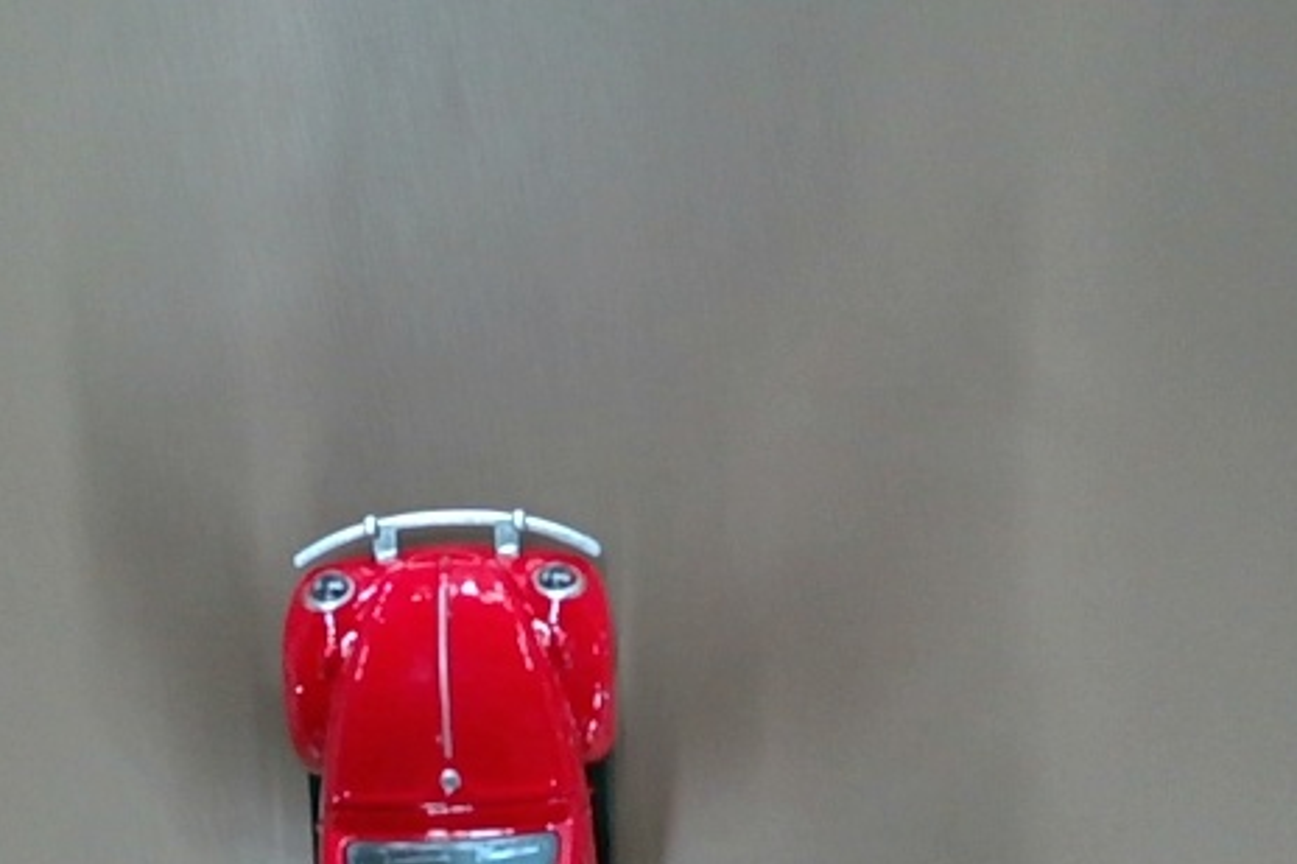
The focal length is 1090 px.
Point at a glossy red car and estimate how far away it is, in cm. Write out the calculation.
Location: (448, 666)
Edge pixels: (320, 858), (599, 858)
Size in the image = 599 − 320 = 279 px
Physical size ≈ 3.6 cm
Distance = focal length × physical size ÷ size in the image = 1090 × 3.6 ÷ 279 = 14.1 cm
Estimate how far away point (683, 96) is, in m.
0.155
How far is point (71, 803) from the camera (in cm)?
16.2
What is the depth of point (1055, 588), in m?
0.164
